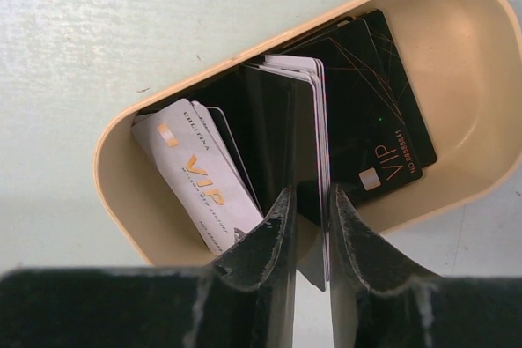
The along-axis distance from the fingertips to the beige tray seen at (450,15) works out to 8.3 cm.
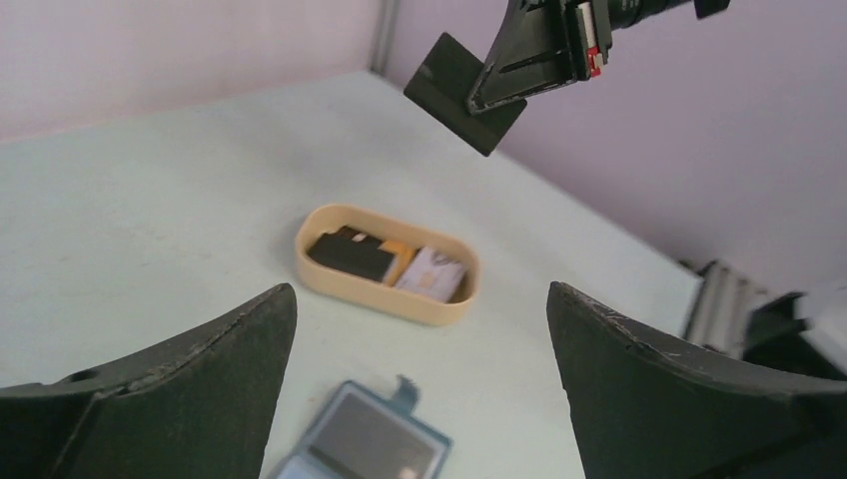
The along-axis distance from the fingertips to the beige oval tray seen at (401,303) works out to 13.8 cm.
